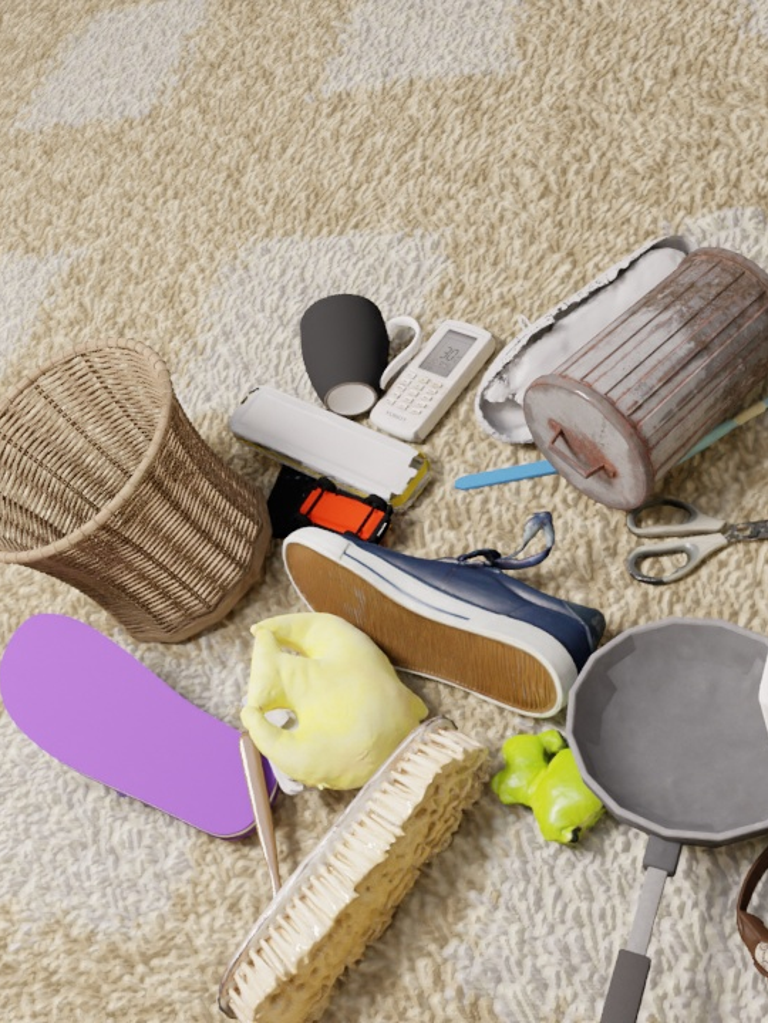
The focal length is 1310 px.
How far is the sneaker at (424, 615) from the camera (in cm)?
107.3
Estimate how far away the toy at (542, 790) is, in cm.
96.1
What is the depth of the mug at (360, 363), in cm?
126.4
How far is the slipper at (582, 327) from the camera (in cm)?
117.1
